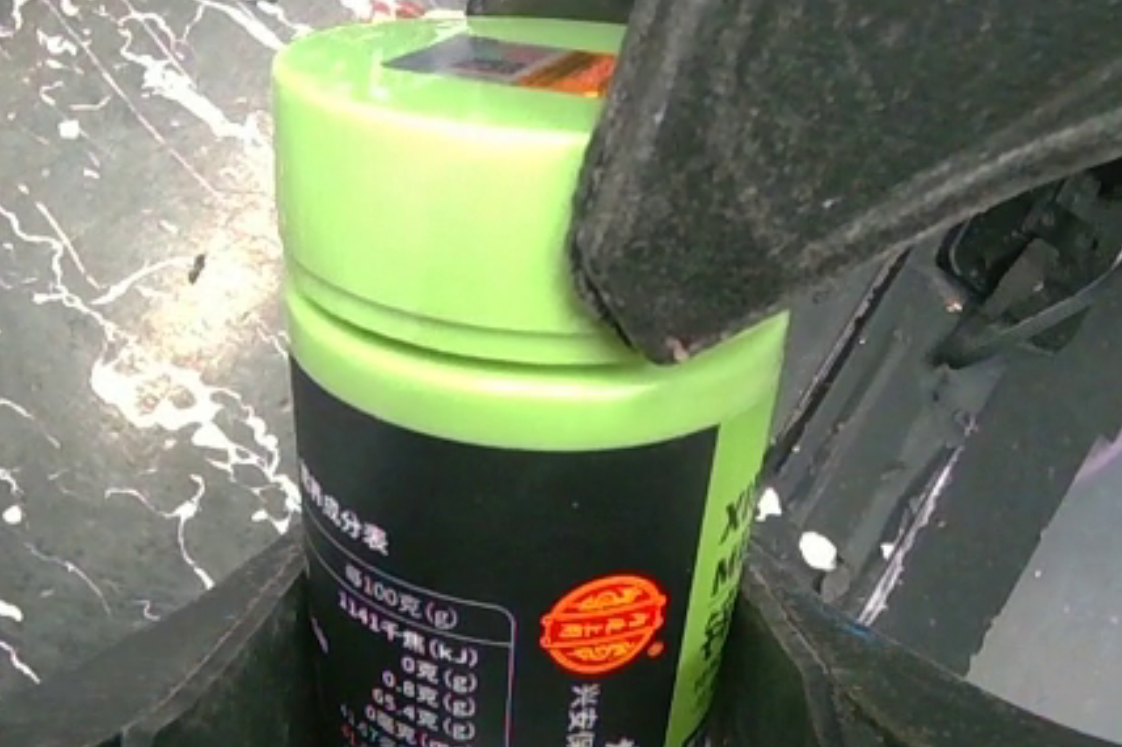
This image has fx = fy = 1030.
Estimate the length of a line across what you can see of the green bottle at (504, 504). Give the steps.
True span ≈ 4.7 cm
Edge pixels: (305, 519), (754, 486)
Span in the image = √((754 − 305)² + (519 − 486)²) = 450 px
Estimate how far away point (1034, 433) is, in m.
0.44
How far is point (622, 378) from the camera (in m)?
0.09
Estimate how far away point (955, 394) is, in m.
0.43
